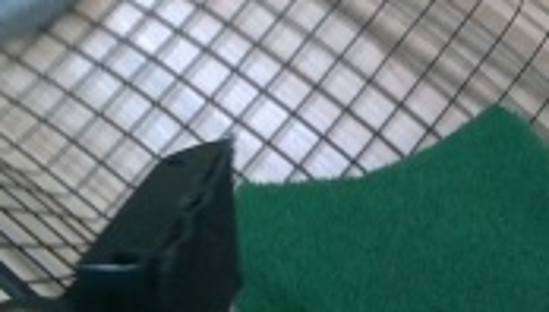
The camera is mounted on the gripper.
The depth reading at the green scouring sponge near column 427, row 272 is 17.9 cm.
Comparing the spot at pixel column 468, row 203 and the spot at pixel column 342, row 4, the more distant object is the spot at pixel column 342, row 4.
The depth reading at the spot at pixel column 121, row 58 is 24.7 cm.
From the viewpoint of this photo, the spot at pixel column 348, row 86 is 23.1 cm away.
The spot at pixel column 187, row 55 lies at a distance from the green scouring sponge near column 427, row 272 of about 11.6 cm.
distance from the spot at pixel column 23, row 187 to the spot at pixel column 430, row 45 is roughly 14.3 cm
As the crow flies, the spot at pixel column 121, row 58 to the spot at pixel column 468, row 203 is 13.1 cm.
